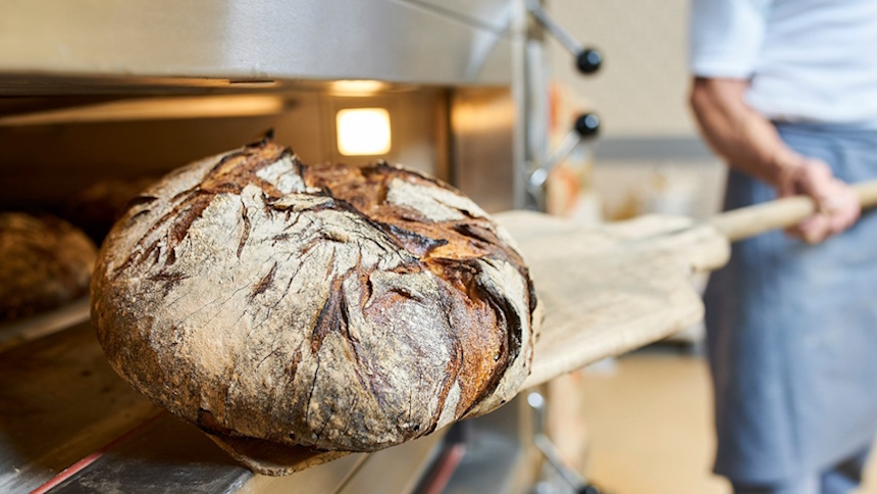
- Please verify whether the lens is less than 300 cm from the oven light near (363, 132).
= Yes.
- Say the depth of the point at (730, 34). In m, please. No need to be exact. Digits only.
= 1.48
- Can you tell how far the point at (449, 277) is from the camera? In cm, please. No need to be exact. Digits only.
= 90
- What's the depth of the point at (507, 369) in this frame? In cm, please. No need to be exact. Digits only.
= 91
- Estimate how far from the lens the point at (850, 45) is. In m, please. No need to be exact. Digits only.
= 1.50
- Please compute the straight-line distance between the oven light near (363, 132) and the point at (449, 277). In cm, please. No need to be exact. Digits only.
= 53
